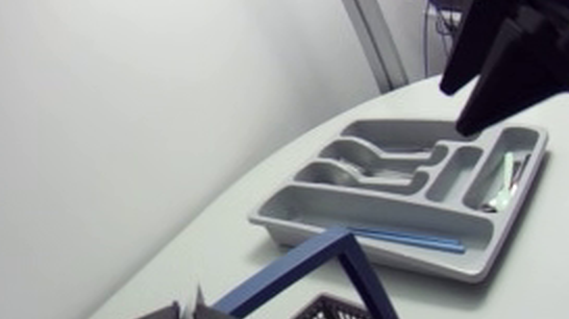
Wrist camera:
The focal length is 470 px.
distance from the spot at pixel [53, 117] to the spot at pixel [349, 290]?
(A) 54 centimeters
(B) 30 centimeters
=> (A) 54 centimeters
is the spot at pixel [349, 290] more distant from the lens than the spot at pixel [28, 30]
(A) Yes
(B) No
=> (B) No
Order the spot at pixel [453, 242] and the spot at pixel [94, 236] by distance to the camera: which is closest?
(A) the spot at pixel [94, 236]
(B) the spot at pixel [453, 242]
=> (B) the spot at pixel [453, 242]
what depth is the spot at pixel [390, 136] at
(A) 78 centimeters
(B) 23 centimeters
(C) 144 centimeters
(D) 42 centimeters
=> (A) 78 centimeters
Which is farther from the spot the photo was taken from, the spot at pixel [53, 117] or the spot at pixel [342, 71]?
(A) the spot at pixel [342, 71]
(B) the spot at pixel [53, 117]
=> (A) the spot at pixel [342, 71]
How far would I have to move to get from the spot at pixel [94, 236] to the spot at pixel [453, 242] in a straight line?
(A) 57 centimeters
(B) 26 centimeters
=> (A) 57 centimeters
What is the direct line distance between the spot at pixel [28, 30] and the spot at pixel [342, 71]?
(A) 194 centimeters
(B) 85 centimeters
(C) 56 centimeters
(D) 128 centimeters
=> (B) 85 centimeters
